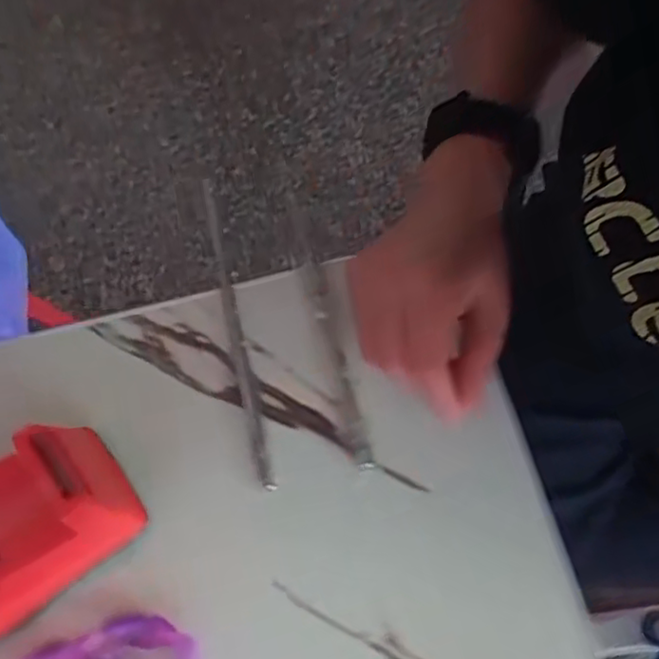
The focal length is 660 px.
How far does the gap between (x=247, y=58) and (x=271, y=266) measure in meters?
0.47

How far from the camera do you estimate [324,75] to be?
51.12 inches

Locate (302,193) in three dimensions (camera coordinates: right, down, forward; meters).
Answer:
(-0.050, -0.250, 1.215)

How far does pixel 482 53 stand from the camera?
1349 millimetres

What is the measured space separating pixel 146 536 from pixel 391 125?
3.548ft

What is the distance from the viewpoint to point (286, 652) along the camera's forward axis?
1.016 feet

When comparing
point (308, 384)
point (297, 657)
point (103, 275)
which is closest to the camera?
point (297, 657)

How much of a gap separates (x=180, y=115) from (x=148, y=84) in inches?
3.95

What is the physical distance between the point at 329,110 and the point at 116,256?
48.6 cm

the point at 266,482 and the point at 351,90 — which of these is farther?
the point at 351,90

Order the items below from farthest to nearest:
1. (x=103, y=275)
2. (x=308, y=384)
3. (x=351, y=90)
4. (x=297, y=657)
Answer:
(x=351, y=90) → (x=103, y=275) → (x=308, y=384) → (x=297, y=657)

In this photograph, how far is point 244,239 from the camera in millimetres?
1176

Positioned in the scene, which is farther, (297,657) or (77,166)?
(77,166)

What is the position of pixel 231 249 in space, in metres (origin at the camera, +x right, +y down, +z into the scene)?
(-0.173, -0.142, 1.169)

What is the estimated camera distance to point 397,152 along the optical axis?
4.057 feet

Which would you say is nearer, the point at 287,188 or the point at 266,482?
the point at 266,482

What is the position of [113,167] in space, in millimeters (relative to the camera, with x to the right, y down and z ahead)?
(-406, -304, 1244)

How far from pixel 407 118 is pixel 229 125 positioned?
1.132 feet

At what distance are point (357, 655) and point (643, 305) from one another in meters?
0.21

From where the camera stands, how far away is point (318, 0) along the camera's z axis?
144.7 centimetres

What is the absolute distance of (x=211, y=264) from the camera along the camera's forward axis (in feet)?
3.83

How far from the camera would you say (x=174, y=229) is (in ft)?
4.12

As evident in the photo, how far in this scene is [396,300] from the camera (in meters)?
0.32
